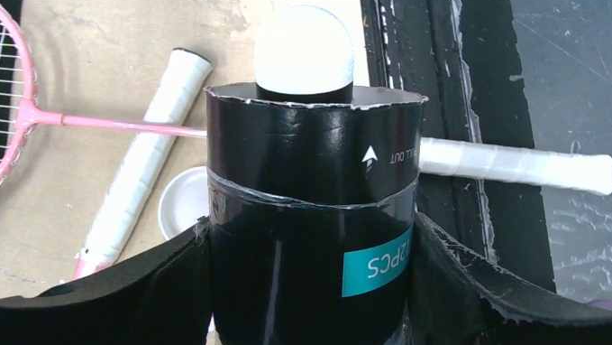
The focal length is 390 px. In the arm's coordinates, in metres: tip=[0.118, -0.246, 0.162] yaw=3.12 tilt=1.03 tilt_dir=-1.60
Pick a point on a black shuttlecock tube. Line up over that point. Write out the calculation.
Black shuttlecock tube: at (315, 163)
Going straight down, the gripper lands at: (322, 221)
Error right in the picture ≈ 0.000 m
Error up in the picture ≈ 0.012 m
Picture right, in the arm's axes = (cos(yaw), sin(yaw)) = (cos(3.12), sin(3.12)) = (-1.000, 0.022)
Picture up, in the arm's axes = (-sin(yaw), cos(yaw)) = (-0.022, -1.000)
Move = error right * picture right + error up * picture up = 0.000 * (-1.000, 0.022) + 0.012 * (-0.022, -1.000) = (0.000, -0.012) m
Target = tip + move = (0.118, -0.246) + (0.000, -0.012) = (0.118, -0.258) m
Length of the move = sqrt(0.000^2 + (-0.012)^2) = 0.012 m
Lined up before the move (within 0.02 m)? 0.012 < 0.02, so yes
